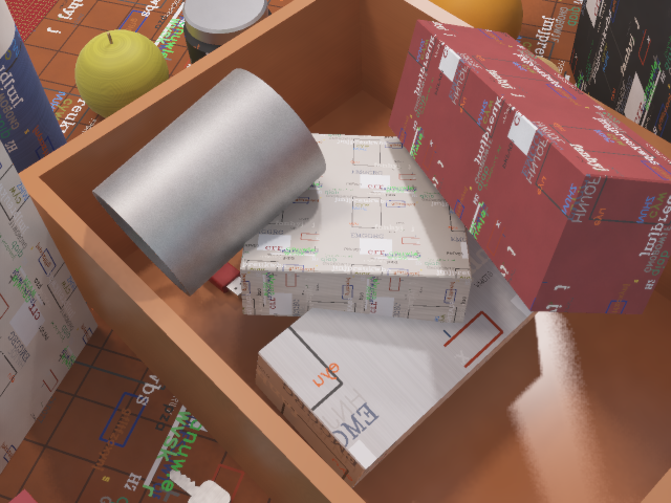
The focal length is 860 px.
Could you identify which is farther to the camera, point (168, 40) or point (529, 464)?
point (168, 40)

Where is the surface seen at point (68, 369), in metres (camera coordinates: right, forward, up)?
(-0.182, 0.589, -0.080)

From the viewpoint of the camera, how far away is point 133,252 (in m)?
0.644

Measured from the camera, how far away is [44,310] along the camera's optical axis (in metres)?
0.542

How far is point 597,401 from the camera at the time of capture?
0.554 m

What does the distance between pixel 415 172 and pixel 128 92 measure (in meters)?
0.259

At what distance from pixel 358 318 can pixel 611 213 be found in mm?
176

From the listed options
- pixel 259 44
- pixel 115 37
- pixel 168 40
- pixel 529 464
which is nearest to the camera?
pixel 529 464

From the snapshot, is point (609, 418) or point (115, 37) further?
point (115, 37)

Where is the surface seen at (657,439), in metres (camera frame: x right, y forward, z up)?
(0.200, 0.537, -0.117)

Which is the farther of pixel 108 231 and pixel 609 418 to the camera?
pixel 108 231

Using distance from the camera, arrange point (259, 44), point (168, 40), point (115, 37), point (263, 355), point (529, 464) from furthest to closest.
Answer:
point (168, 40) > point (115, 37) > point (259, 44) > point (529, 464) > point (263, 355)

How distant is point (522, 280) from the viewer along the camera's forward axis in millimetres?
416

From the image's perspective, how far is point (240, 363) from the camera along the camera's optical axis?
0.584 meters

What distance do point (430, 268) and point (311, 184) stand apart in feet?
0.329

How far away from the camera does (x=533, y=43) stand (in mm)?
761

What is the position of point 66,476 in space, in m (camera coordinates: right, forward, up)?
(-0.170, 0.546, -0.142)

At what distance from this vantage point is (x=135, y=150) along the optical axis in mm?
582

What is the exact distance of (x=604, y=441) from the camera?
1.764 feet

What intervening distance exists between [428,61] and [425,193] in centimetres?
8.1

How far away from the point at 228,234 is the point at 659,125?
11.15 inches

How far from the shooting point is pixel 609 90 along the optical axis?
642mm

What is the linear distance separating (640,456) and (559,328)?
0.099 meters
